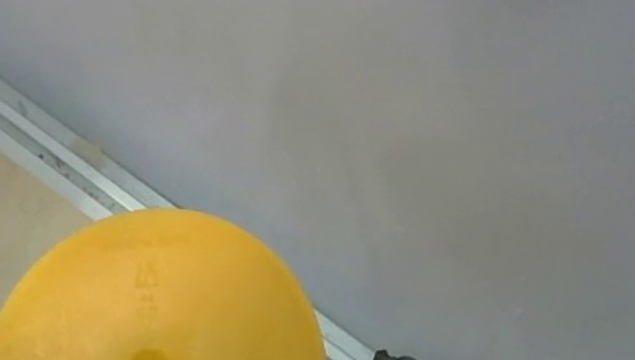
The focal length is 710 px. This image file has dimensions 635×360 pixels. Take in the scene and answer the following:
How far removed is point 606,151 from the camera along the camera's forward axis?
0.780ft

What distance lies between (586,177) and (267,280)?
5.97 inches

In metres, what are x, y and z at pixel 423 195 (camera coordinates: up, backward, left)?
(-0.007, -0.322, -0.044)

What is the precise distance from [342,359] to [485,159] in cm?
27.5

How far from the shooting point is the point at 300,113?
327 mm

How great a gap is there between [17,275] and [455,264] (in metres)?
0.30

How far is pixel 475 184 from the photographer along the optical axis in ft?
0.96

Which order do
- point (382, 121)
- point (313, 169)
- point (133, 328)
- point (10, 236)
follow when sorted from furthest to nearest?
point (10, 236) → point (313, 169) → point (382, 121) → point (133, 328)

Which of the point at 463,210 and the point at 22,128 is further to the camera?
the point at 22,128

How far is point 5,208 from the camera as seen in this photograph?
485 mm

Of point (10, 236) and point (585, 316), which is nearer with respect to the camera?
point (585, 316)

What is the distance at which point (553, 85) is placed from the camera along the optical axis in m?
0.23

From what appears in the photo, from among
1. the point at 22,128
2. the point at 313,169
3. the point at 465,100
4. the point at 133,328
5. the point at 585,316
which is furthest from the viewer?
the point at 22,128

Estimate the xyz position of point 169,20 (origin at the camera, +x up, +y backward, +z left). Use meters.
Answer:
(0.074, -0.326, 0.069)

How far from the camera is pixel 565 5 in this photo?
20.4cm

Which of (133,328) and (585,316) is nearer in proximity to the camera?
(133,328)

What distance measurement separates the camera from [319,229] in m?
0.42

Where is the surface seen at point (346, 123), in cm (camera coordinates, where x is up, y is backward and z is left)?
(2.4, -31.2, -1.1)

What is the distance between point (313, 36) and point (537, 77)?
85mm

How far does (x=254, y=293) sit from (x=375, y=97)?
160 millimetres

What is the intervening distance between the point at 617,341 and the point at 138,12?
260 mm

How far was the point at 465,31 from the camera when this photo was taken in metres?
0.23

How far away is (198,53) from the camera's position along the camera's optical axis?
1.100 ft
